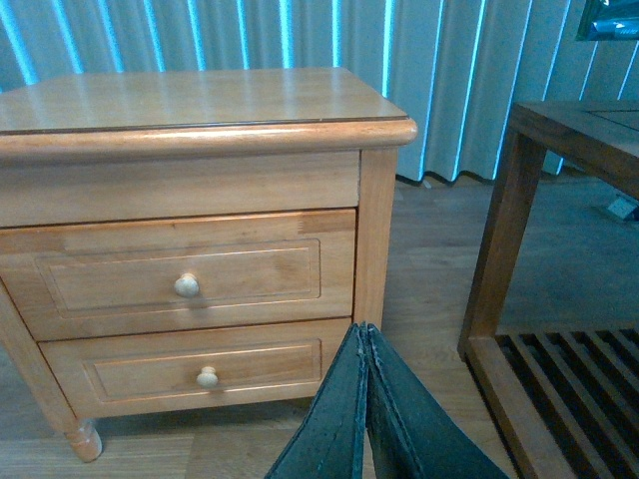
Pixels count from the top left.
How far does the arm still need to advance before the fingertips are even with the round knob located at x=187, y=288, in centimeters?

approximately 26.2 centimeters

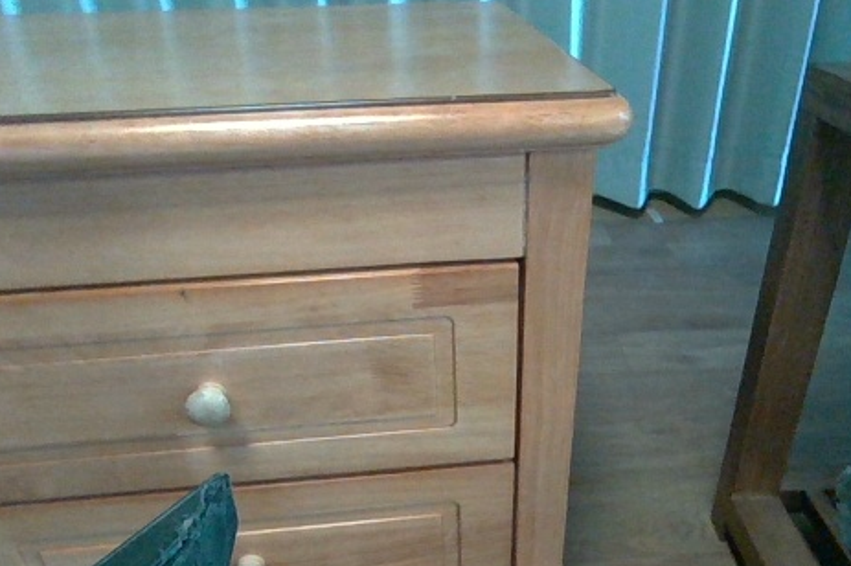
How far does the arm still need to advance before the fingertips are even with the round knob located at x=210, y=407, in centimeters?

approximately 26.4 centimeters

